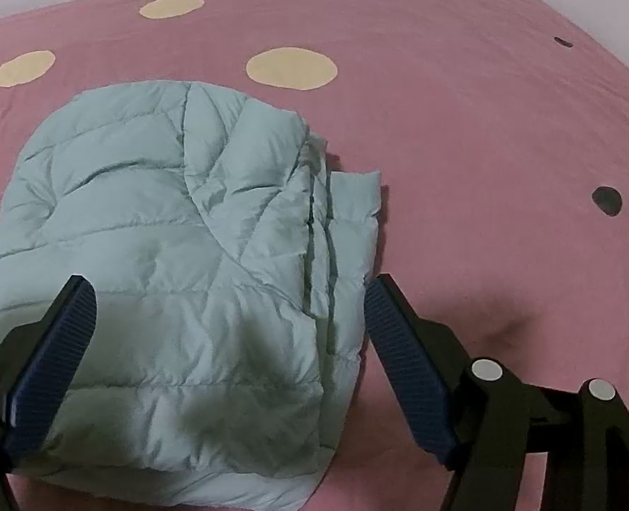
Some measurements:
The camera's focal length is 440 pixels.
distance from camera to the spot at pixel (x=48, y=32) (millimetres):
533
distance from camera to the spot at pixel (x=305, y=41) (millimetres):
503
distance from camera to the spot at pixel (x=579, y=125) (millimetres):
430
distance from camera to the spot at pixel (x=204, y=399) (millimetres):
181
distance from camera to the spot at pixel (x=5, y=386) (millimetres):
66
